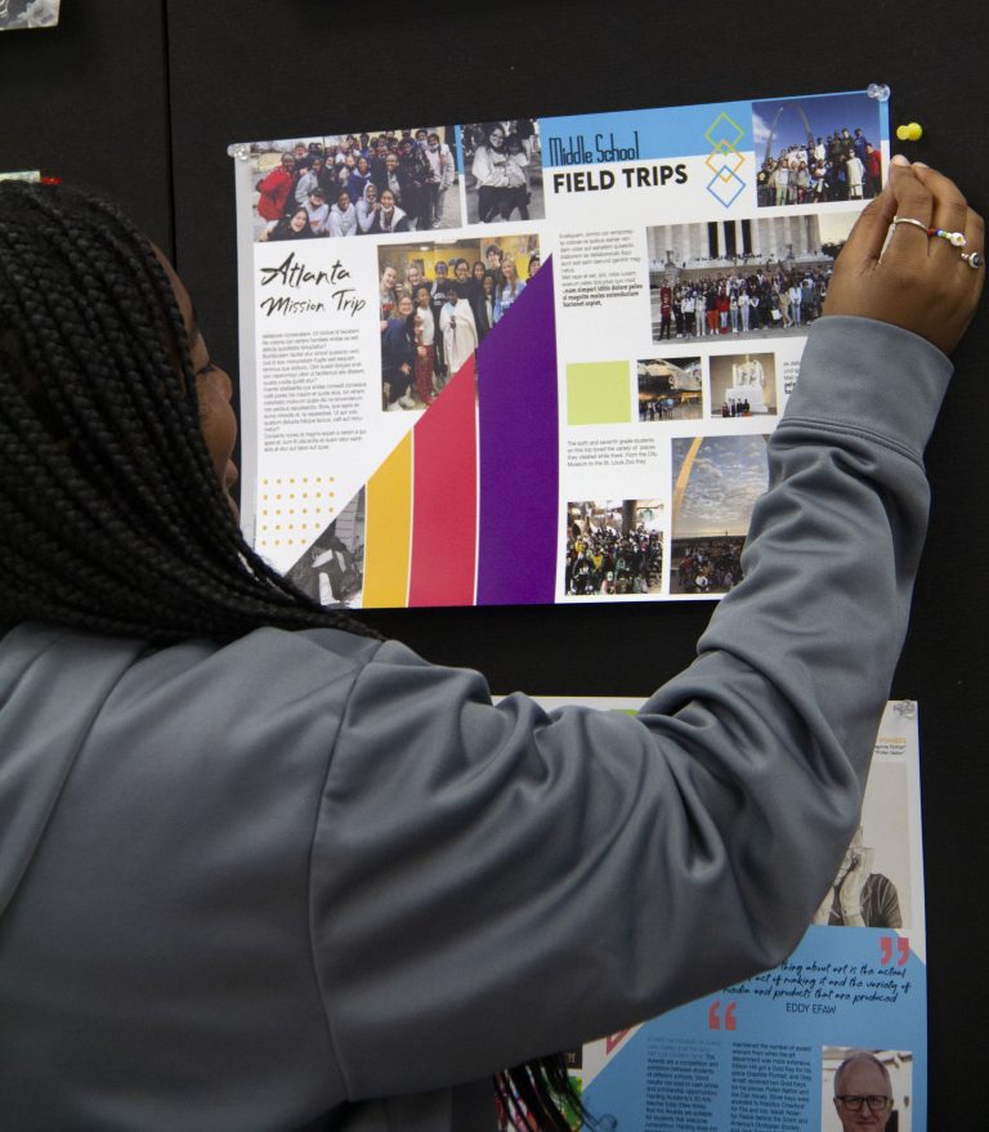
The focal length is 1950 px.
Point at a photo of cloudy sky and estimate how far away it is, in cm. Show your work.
Position in the image: (716, 483)
Opposite edges: (687, 537), (743, 435)
Apparent size = sqrt((743 - 687)^2 + (537 - 435)^2) = 116 px
Physical size: about 7.3 cm
Depth = focal length * physical size / apparent size = 1950 * 7.3 / 116 = 122.7 cm
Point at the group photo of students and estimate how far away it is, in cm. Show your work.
Position in the image: (358, 186)
Opposite edges: (255, 196), (456, 175)
Apparent size = sqrt((456 - 255)^2 + (196 - 175)^2) = 202 px
Physical size: about 13.3 cm
Depth = focal length * physical size / apparent size = 1950 * 13.3 / 202 = 128.4 cm
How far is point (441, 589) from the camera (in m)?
1.26
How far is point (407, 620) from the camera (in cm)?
128.0
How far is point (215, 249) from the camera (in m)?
1.31
